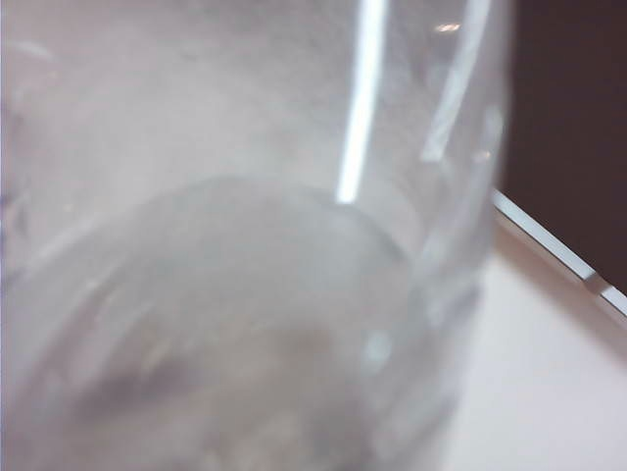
Estimate the true distance between the point at (578, 433) and the point at (497, 143).
A: 28.7 cm
B: 57.7 cm
A
Distance of the point at (578, 433) from the lens?
A: 91.5 cm
B: 45.5 cm
C: 32.1 cm
D: 64.5 cm
C
Can you estimate how far the point at (538, 455) is from the point at (514, 60)?
A: 71.9 cm
B: 9.4 cm
C: 18.5 cm
D: 36.4 cm
D
Camera distance of the point at (479, 354)?
A: 32.5 cm
B: 57.8 cm
A
Not the pixel distance, the real one: how far is the point at (479, 354) from the point at (589, 387)?
A: 12.2 cm
B: 6.8 cm
A
What is the depth value of the point at (589, 387)?
A: 83.6 cm
B: 125.7 cm
C: 37.0 cm
D: 55.6 cm
C
